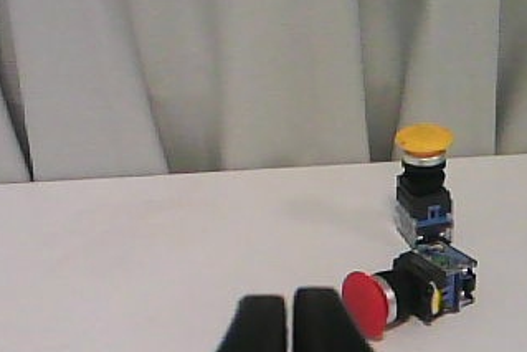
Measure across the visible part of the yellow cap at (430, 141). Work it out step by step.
Real size ≈ 3.7 cm
Edges: (395, 141), (451, 141)
Size in the image = 451 − 395 = 56 px
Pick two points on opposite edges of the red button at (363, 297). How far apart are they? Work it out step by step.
Real size ≈ 3.7 cm
Edges: (349, 274), (384, 330)
Size in the image = √((384 − 349)² + (330 − 274)²) = 66 px
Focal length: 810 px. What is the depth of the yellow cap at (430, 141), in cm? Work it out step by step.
Depth = focal length × real size ÷ size in the image = 810 × 3.7 ÷ 56 = 53.5 cm
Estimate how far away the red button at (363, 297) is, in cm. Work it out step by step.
Depth = focal length × real size ÷ size in the image = 810 × 3.7 ÷ 66 = 45.4 cm
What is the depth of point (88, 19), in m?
0.62
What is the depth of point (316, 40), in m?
0.64
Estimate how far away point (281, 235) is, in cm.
58.5
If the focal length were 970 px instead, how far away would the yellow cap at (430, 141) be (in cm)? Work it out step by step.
Depth = focal length × real size ÷ size in the image = 970 × 3.7 ÷ 56 = 64.1 cm
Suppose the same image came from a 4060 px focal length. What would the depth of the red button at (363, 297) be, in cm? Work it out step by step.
Depth = focal length × real size ÷ size in the image = 4060 × 3.7 ÷ 66 = 227.6 cm
